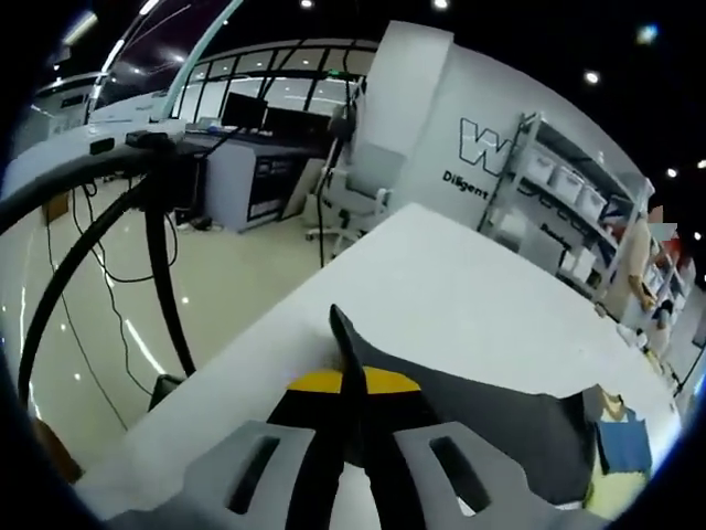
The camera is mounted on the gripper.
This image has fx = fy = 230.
Question: Using depth, how far is the point at (x=179, y=218) from the point at (x=255, y=128)?
a) 1.6 feet b) 4.1 feet c) 6.5 feet d) 2.6 feet
Answer: b) 4.1 feet

Question: Which sits in front relative to the camera, the point at (x=313, y=233) or the point at (x=255, y=258)?
a) the point at (x=313, y=233) b) the point at (x=255, y=258)
Answer: b) the point at (x=255, y=258)

Question: Which is the more distant of the point at (x=512, y=273) and the point at (x=255, y=128)?
a) the point at (x=512, y=273) b) the point at (x=255, y=128)
Answer: b) the point at (x=255, y=128)

Question: What's the camera's distance to the point at (x=392, y=113)?
a) 2.0 feet b) 6.2 feet c) 3.5 feet d) 11.0 feet
Answer: b) 6.2 feet

